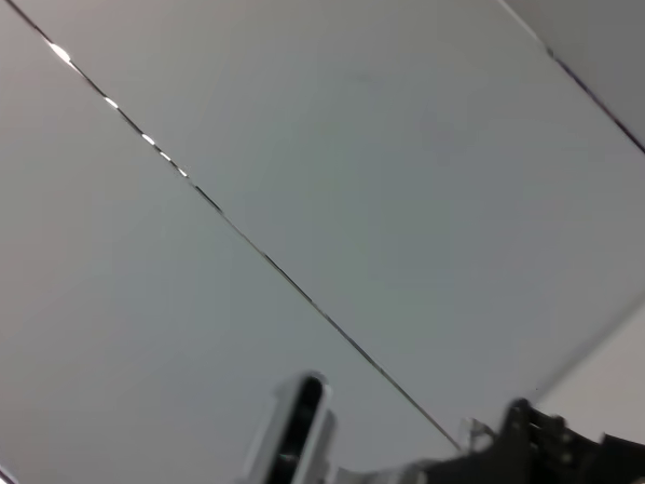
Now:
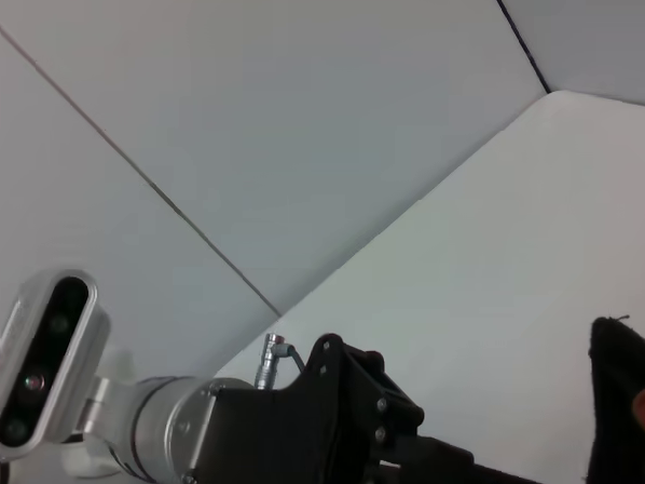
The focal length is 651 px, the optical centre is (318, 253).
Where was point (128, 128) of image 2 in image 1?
[336, 299]
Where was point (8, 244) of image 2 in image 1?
[244, 402]
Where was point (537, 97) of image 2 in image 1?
out of view
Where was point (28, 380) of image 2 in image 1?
[285, 452]
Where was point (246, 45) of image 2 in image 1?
[428, 224]
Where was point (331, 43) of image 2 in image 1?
[501, 214]
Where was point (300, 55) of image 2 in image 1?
[475, 226]
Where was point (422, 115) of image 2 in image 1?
[598, 266]
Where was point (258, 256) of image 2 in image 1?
[454, 408]
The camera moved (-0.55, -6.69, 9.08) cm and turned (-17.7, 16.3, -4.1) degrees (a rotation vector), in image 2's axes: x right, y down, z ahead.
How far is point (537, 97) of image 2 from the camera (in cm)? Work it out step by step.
Same point in image 1: out of view, so can't triangulate
Depth by eye: about 77.7 cm
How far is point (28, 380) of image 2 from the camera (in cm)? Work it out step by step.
Same point in image 1: (285, 452)
Lens distortion: small
Without the rotation = (285, 452) rotated by (17.7, -16.3, 4.1) degrees = (88, 240)
Shift in y = 240 - 380 = -140 px
Pixels from centre = 240 - 253 = -13 px
Depth = (focal length * move down - pixels from centre * move ahead) / shift = (651 * (-6.69) - (-13) * 9.08) / (-140) = (-4355.19 - (-118.04)) / (-140) = -4237.15 / (-140) = 30.3 cm
